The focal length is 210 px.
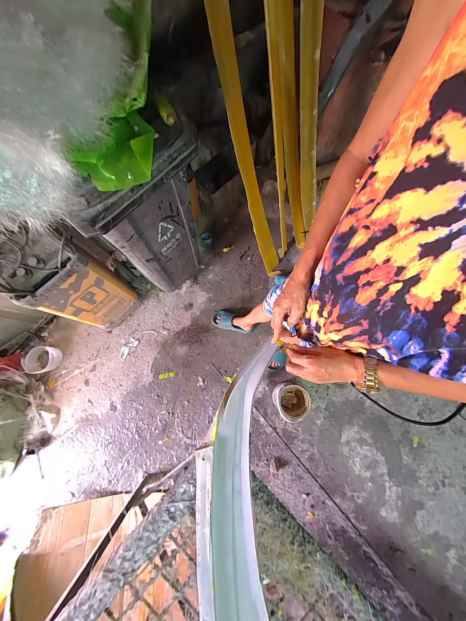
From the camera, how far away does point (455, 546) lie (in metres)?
1.043

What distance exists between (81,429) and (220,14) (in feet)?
6.191

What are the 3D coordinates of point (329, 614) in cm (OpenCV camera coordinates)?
(19.6, 61.8, 41.7)

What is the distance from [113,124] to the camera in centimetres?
48.9

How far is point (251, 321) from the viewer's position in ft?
3.821

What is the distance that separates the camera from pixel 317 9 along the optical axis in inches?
26.63

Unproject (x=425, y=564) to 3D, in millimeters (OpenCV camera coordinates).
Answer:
(968, 1280, 1034)

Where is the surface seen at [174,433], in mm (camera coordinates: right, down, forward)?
(-341, 715, 1189)

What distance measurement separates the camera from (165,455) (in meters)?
1.162

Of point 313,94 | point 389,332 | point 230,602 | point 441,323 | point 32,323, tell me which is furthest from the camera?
point 32,323

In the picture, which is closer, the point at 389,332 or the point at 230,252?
the point at 389,332

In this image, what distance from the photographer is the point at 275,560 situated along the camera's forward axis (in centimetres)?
42.5

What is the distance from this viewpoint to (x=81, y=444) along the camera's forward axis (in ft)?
3.894

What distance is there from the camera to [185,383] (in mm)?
1252

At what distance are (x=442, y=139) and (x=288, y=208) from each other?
1458mm

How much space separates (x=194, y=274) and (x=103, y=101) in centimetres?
98.2

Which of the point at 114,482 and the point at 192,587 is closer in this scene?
the point at 192,587

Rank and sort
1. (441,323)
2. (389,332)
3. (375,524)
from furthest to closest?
(375,524) → (389,332) → (441,323)

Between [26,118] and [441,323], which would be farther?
[26,118]

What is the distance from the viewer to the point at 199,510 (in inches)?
16.41

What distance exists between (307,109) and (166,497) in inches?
54.91

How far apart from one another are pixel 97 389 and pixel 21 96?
130.1 cm

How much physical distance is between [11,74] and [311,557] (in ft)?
3.791
